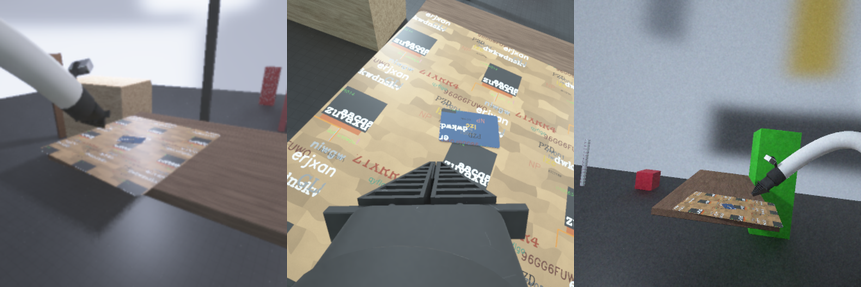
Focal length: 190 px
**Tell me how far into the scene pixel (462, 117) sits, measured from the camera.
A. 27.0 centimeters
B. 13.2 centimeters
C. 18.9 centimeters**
A. 27.0 centimeters

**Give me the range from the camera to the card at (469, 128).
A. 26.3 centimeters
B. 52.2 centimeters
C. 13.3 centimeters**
A. 26.3 centimeters

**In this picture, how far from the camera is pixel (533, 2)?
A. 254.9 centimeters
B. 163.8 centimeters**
B. 163.8 centimeters

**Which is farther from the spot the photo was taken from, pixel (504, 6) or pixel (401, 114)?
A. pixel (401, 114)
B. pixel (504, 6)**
B. pixel (504, 6)

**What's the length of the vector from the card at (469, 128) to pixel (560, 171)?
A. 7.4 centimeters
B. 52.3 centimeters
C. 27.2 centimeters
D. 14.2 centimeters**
D. 14.2 centimeters

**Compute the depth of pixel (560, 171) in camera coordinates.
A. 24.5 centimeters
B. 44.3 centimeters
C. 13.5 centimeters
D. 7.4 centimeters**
A. 24.5 centimeters

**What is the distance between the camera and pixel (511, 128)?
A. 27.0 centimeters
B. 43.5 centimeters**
A. 27.0 centimeters

